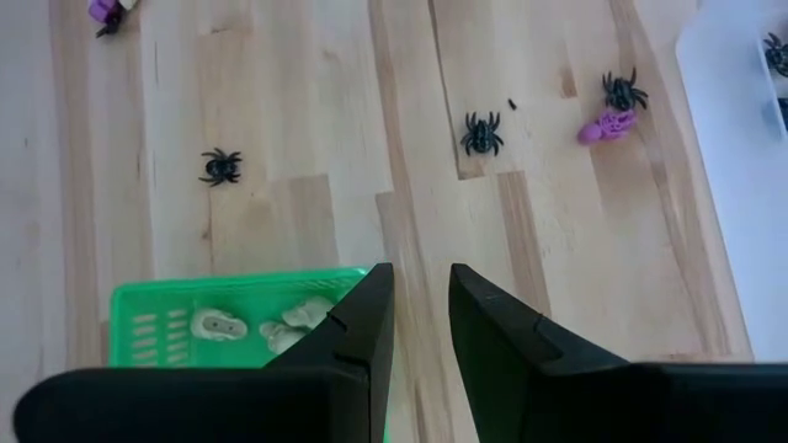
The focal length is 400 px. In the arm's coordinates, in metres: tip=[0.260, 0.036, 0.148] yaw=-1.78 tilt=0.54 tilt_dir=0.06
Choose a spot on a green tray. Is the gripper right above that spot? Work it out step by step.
Green tray: pixel (154, 307)
Where the gripper would land: (443, 284)
Offset right in the picture ≈ -0.172 m
Offset up in the picture ≈ -0.015 m
Picture right, in the arm's axes = (cos(yaw), sin(yaw)) = (cos(-1.78), sin(-1.78)) = (-0.208, -0.978)
Picture up, in the arm's axes = (-sin(yaw), cos(yaw)) = (0.978, -0.208)
Move = offset right × picture right + offset up × picture up = -0.172 × (-0.208, -0.978) + (-0.015) × (0.978, -0.208) = (0.021, 0.171) m
New position = tip + move = (0.260, 0.036) + (0.021, 0.171) = (0.281, 0.207) m
Length of the move = √(0.021² + 0.171²) = 0.172 m
Lined up (within 0.02 m)? 0.172 ≥ 0.02, so no
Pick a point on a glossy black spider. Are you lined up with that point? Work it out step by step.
Glossy black spider: pixel (480, 140)
Where the gripper would land: (443, 284)
Offset right in the picture ≈ 0.027 m
Offset up in the picture ≈ 0.095 m
Picture right, in the arm's axes = (cos(yaw), sin(yaw)) = (cos(-1.78), sin(-1.78)) = (-0.208, -0.978)
Picture up, in the arm's axes = (-sin(yaw), cos(yaw)) = (0.978, -0.208)
Move = offset right × picture right + offset up × picture up = 0.027 × (-0.208, -0.978) + 0.095 × (0.978, -0.208) = (0.087, -0.046) m
New position = tip + move = (0.260, 0.036) + (0.087, -0.046) = (0.347, -0.010) m
Length of the move = √(0.087² + (-0.046)²) = 0.098 m
Lined up (within 0.02 m)? 0.098 ≥ 0.02, so no
